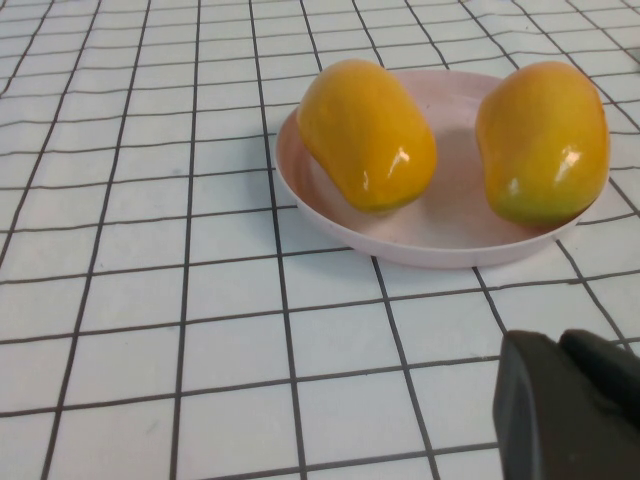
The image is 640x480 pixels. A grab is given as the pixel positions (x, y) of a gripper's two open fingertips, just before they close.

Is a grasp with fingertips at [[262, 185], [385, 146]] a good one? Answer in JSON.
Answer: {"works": false, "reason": "finger_hits_object"}

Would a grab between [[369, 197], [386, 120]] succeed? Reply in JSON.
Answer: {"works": false, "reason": "too_narrow"}

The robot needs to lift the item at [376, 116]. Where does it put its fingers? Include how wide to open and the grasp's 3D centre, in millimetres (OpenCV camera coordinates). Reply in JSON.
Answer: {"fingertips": [[301, 164], [431, 124]], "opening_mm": 81, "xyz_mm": [29, -58, 334]}

